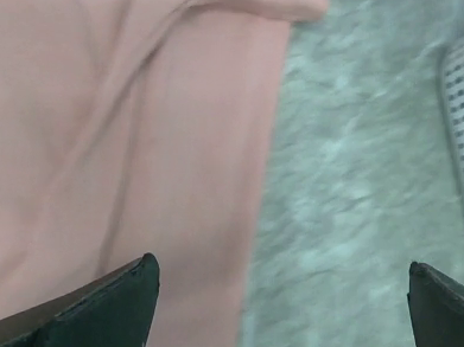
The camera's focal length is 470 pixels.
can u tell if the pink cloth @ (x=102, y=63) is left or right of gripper Left.
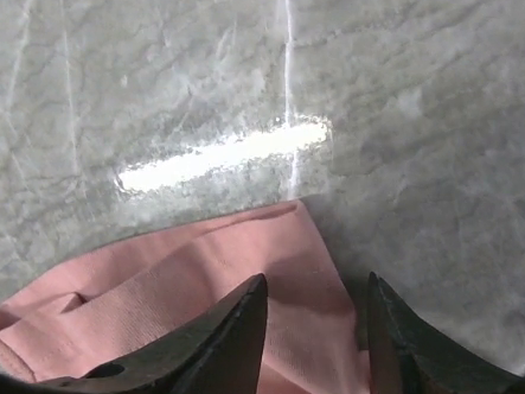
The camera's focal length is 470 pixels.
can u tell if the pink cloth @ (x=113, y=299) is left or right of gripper Left.
